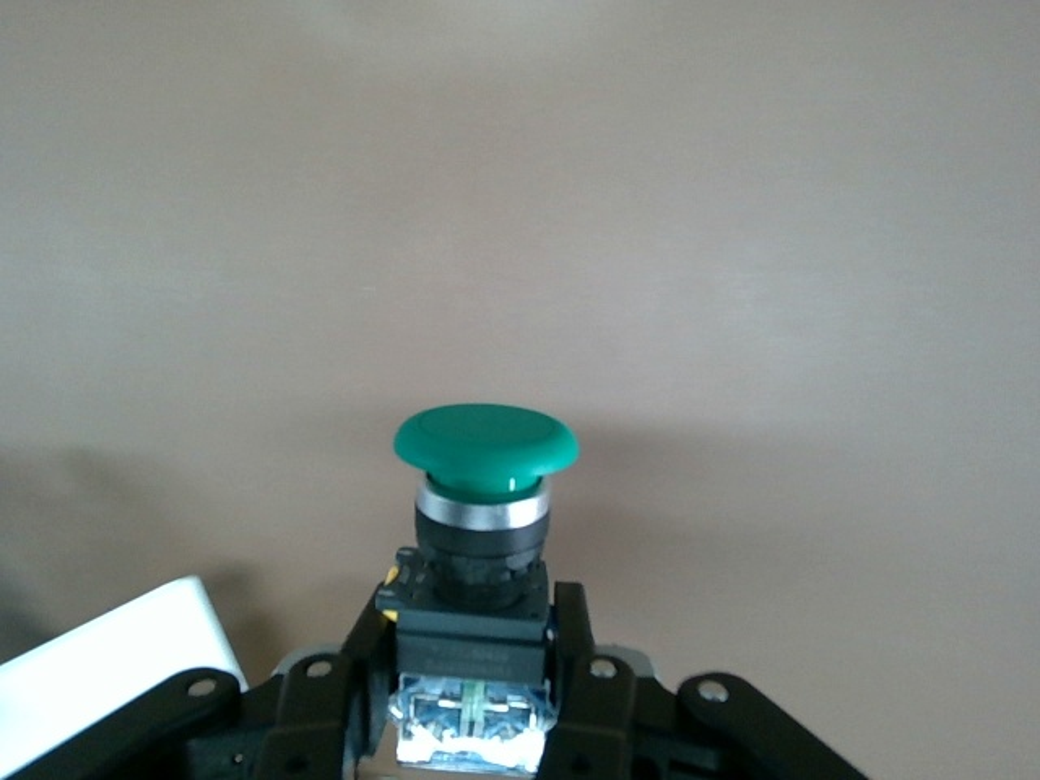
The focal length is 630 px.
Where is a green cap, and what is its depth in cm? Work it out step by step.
Position in the image: (485, 454)
Edges: (397, 453), (577, 453)
Apparent span = 577 − 397 = 180 px
True span ≈ 3.8 cm
Distance = focal length × true span ÷ apparent span = 630 × 3.8 ÷ 180 = 13.3 cm
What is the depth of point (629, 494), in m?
0.392
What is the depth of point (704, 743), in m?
0.102
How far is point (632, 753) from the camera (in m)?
0.099
